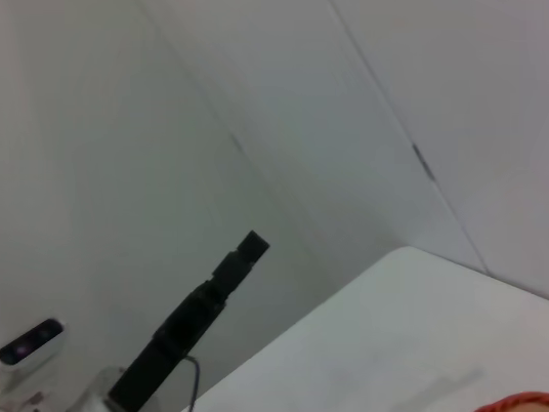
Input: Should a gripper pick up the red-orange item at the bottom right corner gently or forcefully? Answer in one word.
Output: Gently
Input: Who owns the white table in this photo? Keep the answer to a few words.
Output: Can't tell from the photo
Input: Distance between point <343, 342> and the white tabletop at <380, 355> please
(in cm)
Output: I get 7.2 centimetres.
Input: So is the white tabletop at <380, 355> further from the camera than 100 centimetres, would you say?
Output: no
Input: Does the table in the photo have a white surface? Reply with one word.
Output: Yes
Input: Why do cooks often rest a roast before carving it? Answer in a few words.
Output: So it keeps its juices
